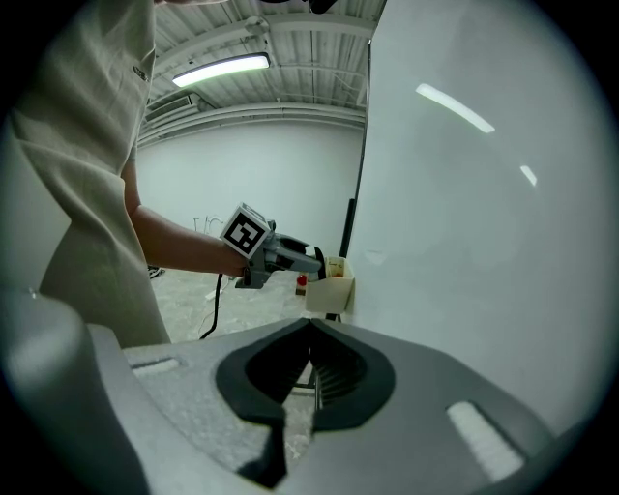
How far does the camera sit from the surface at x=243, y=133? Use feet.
around 6.6 ft

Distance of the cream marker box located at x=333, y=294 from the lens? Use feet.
around 1.0 ft

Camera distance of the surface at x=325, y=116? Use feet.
around 6.1 ft

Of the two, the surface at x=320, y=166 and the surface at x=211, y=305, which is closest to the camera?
the surface at x=211, y=305

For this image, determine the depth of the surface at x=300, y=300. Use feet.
around 5.6 ft

